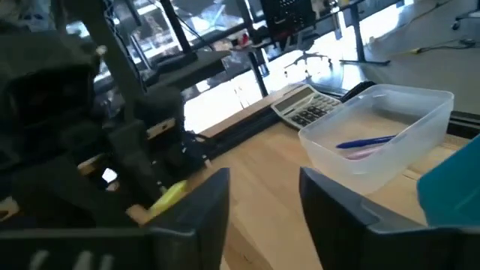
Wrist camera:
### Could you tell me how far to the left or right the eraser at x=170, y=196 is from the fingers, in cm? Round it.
left by 6

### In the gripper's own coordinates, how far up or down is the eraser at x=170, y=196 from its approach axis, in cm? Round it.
down by 3

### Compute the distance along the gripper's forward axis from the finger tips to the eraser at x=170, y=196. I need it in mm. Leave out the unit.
36

